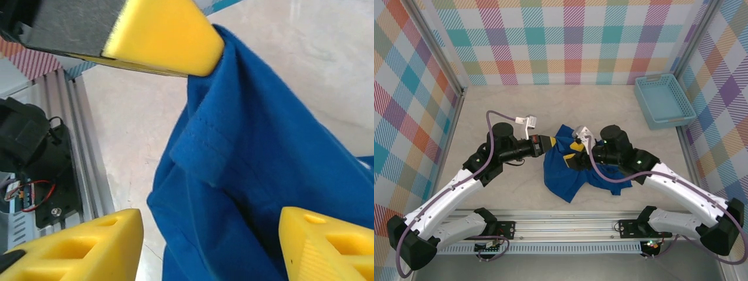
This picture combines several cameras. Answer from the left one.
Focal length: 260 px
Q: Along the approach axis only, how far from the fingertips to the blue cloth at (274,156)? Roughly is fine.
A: ~1 in
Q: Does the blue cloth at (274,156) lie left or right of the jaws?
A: Right
